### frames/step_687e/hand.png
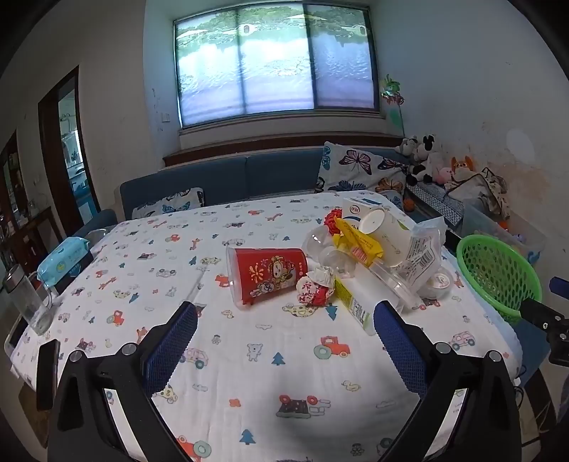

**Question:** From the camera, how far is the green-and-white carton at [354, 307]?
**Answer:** The depth is 27.6 cm.

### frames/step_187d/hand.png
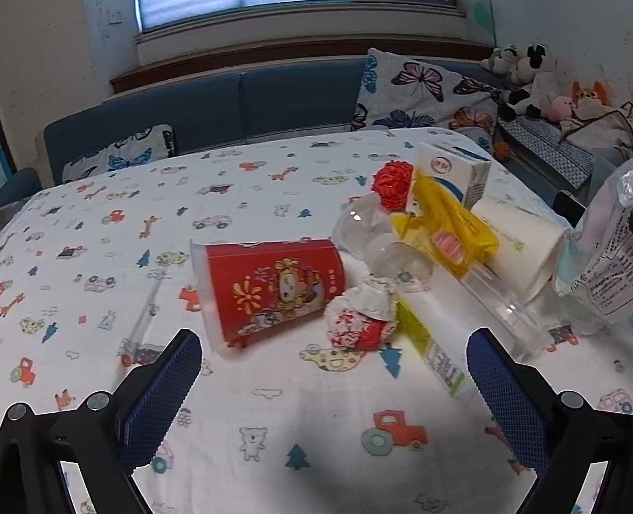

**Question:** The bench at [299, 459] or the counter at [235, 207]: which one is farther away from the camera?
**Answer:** I think the counter.

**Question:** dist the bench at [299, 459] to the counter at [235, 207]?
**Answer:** approx 32.6 cm

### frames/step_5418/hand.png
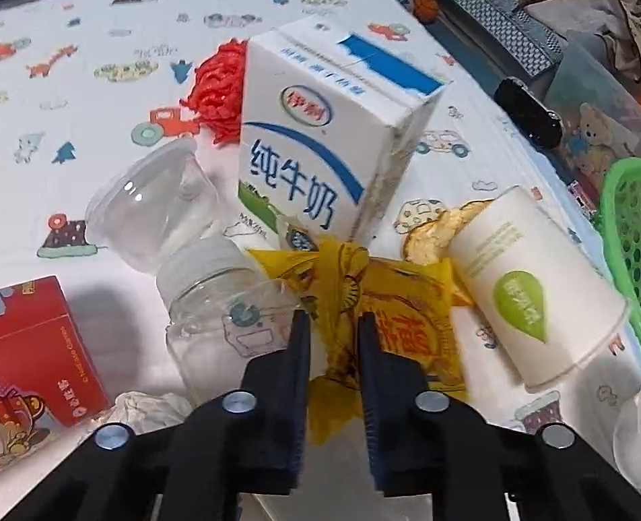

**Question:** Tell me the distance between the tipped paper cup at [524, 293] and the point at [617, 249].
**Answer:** About 15.9 cm.

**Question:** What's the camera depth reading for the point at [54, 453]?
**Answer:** 13.8 cm from the camera.

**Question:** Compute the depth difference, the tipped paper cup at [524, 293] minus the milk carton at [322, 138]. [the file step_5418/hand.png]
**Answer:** The tipped paper cup at [524, 293] is farther by 2.2 cm.

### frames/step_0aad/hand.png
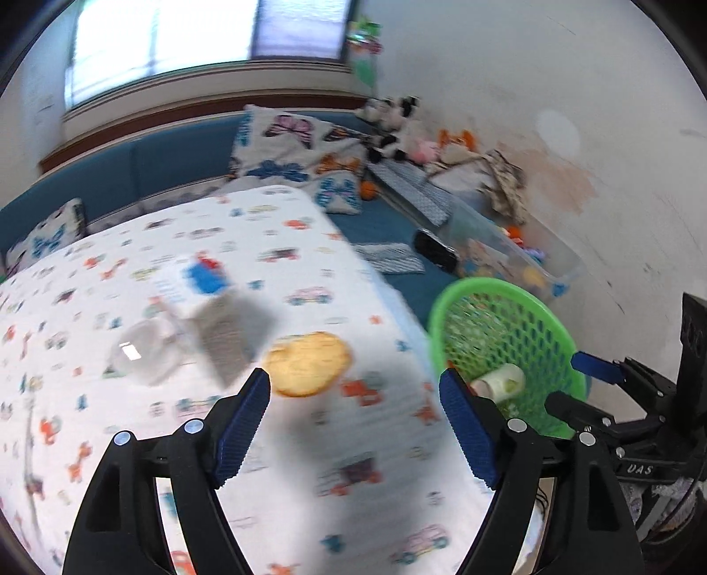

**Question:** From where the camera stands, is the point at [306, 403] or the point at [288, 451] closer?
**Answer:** The point at [288, 451], I think.

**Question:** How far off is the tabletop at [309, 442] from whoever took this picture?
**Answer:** 20.3 cm.

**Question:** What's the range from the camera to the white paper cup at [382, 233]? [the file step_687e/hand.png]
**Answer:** Somewhere near 28.6 cm.

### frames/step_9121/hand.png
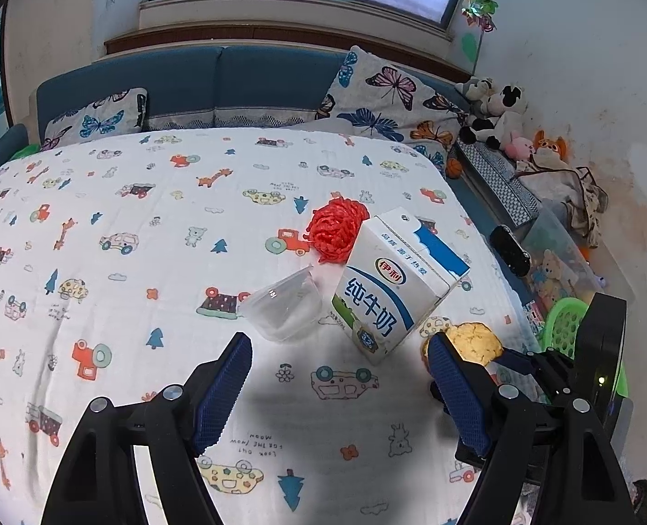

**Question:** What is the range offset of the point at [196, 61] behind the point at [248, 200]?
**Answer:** Roughly 50.5 cm.

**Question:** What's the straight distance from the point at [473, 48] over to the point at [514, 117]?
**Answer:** The distance is about 53.7 cm.

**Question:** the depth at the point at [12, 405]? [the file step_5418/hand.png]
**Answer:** That's 10.1 cm.

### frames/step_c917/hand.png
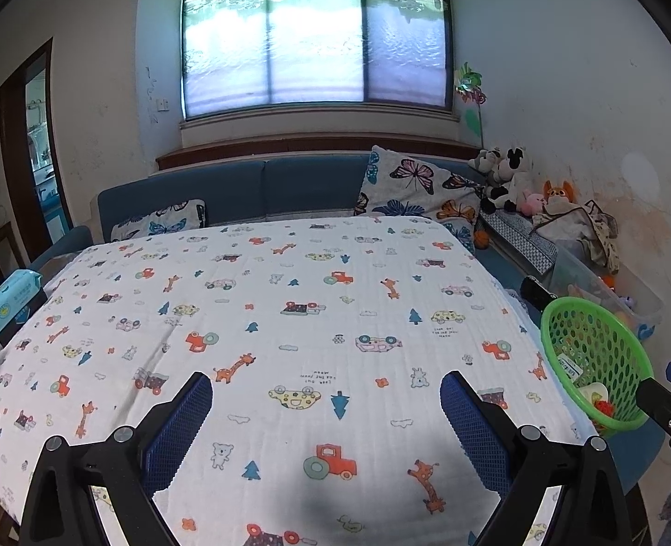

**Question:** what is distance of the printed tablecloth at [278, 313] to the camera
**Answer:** 36.7 cm or so.

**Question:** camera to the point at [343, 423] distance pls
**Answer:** Somewhere near 23.3 cm.

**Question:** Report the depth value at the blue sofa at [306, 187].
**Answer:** 130.3 cm.

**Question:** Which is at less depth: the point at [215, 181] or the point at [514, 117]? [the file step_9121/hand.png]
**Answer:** The point at [215, 181] is closer.

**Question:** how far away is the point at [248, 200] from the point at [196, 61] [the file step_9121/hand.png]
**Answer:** Close to 97.5 cm.

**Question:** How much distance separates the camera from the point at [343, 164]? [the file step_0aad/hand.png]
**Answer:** 108.0 cm, roughly.

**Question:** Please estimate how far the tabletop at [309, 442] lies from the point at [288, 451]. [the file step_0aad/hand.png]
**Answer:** About 2.0 cm apart.

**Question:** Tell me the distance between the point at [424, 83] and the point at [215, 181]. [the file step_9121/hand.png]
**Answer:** Looks like 112.5 cm.

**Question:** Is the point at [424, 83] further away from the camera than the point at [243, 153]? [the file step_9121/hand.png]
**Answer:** yes

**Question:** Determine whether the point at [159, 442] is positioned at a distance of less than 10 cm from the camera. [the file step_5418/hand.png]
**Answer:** yes

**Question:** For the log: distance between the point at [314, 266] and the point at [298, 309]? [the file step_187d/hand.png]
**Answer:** Somewhere around 3.6 cm.

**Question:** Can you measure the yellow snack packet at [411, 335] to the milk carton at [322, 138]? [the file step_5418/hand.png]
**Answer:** About 7.5 cm, straight-line.

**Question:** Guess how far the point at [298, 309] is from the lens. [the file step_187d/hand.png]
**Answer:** It's 25.2 cm away.

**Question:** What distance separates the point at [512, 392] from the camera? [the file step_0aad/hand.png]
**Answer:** It's roughly 38.1 cm from the lens.

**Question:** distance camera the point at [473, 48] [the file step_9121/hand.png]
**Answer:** Approximately 101.2 cm.

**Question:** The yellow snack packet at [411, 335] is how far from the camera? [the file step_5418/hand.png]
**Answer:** It's 14.1 cm away.

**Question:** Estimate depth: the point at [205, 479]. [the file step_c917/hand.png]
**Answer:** Close to 17.3 cm.

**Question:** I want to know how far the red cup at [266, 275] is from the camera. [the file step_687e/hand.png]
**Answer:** Its depth is about 29.8 cm.

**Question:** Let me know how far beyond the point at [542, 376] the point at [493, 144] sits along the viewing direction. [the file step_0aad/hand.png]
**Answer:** Depth difference is 46.3 cm.

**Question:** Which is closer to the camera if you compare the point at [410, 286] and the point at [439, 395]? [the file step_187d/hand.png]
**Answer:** The point at [439, 395], by the look of it.

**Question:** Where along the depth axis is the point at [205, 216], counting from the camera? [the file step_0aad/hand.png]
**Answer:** Depth: 40.6 cm.

